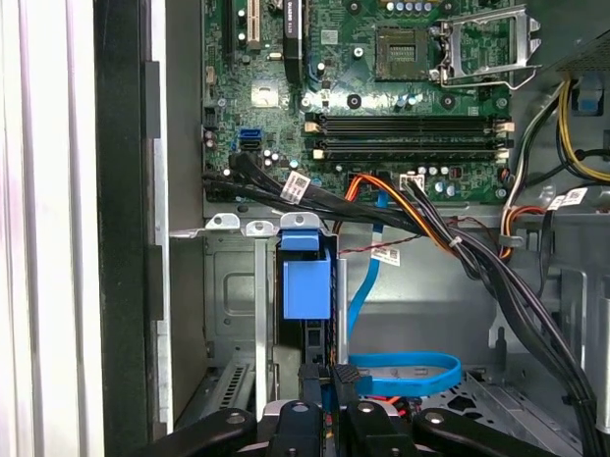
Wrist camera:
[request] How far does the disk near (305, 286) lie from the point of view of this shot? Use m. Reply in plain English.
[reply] Looks like 0.176 metres.
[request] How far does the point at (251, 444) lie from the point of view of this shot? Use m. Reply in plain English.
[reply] Looks like 0.103 metres.
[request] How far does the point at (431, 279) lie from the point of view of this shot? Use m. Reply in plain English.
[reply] Looks like 0.338 metres.
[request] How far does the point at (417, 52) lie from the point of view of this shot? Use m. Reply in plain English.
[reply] Looks like 0.314 metres.
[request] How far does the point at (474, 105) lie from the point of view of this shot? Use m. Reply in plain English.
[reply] Looks like 0.317 metres.
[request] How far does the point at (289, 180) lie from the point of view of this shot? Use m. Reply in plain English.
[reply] Looks like 0.243 metres.
